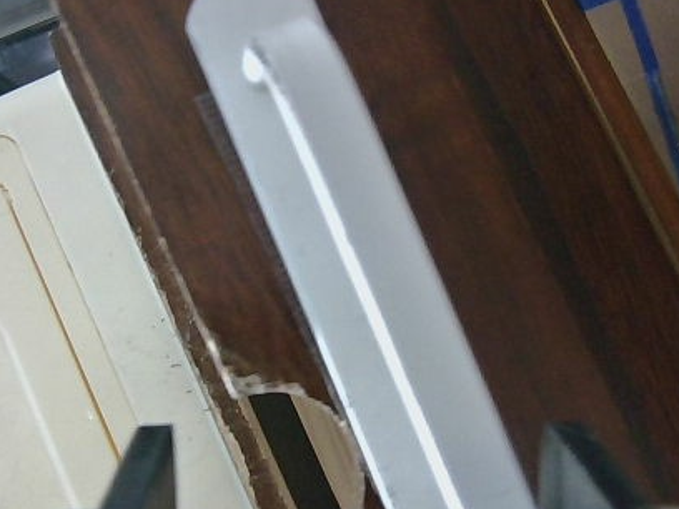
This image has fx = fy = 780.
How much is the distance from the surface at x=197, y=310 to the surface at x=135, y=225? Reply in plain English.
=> Between the surface at x=197, y=310 and the surface at x=135, y=225, the distance is 14.1cm.
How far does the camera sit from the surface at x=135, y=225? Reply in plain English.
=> In this image, the depth of the surface at x=135, y=225 is roughly 29.7cm.
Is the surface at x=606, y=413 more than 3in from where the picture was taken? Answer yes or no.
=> yes
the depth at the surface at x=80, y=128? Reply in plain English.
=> From where the picture was taken, the surface at x=80, y=128 is about 30.3cm away.
